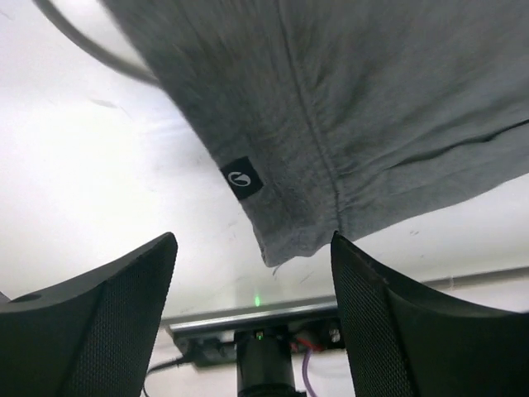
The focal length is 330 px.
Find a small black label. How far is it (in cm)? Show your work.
Location: (240, 173)
Opposite edges: (230, 185), (256, 170)
Size in the image = √((256 − 230)² + (185 − 170)²) = 30 px
Physical size ≈ 2.1 cm
Distance from the camera = focal length × physical size ÷ size in the image = 330 × 2.1 ÷ 30 = 23.1 cm
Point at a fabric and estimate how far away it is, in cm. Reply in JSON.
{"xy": [375, 113], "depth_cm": 20.9}
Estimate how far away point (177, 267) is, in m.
0.299
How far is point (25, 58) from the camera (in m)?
0.174
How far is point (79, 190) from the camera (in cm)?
23.5
